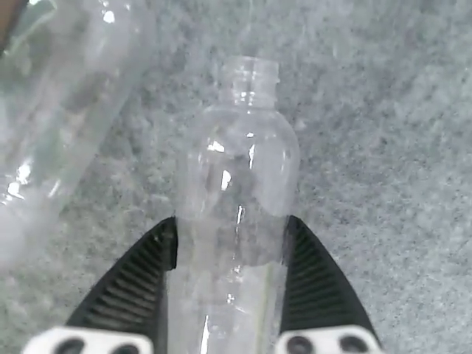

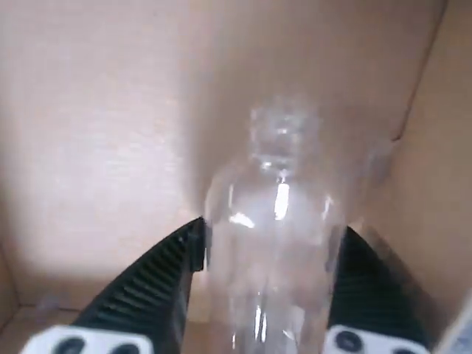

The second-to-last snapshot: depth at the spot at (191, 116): 12.6 centimeters
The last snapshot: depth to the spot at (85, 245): 15.4 centimeters
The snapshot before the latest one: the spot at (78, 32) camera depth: 11.3 centimeters
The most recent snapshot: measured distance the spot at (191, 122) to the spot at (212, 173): 2.1 centimeters
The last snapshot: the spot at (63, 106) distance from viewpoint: 12.3 centimeters
